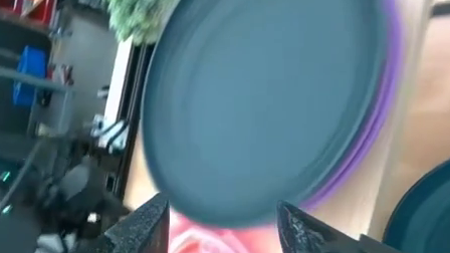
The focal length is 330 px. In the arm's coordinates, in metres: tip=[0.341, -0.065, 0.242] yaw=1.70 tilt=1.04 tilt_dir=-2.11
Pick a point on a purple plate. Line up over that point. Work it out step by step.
Purple plate: pixel (372, 128)
Spot straight below the gripper: (365, 209)
Error right in the picture ≈ 0.018 m
Error up in the picture ≈ 0.036 m
Picture right, in the arm's axes = (cos(yaw), sin(yaw)) = (cos(1.70), sin(1.70)) = (-0.129, 0.992)
Picture up, in the arm's axes = (-sin(yaw), cos(yaw)) = (-0.992, -0.129)
Move = error right × picture right + error up × picture up = 0.018 × (-0.129, 0.992) + 0.036 × (-0.992, -0.129) = (-0.038, 0.013) m
Target = tip + move = (0.341, -0.065) + (-0.038, 0.013) = (0.303, -0.052) m
Length of the move = √((-0.038)² + 0.013²) = 0.040 m
Lined up before moving (within 0.02 m)? 0.040 ≥ 0.02, so no
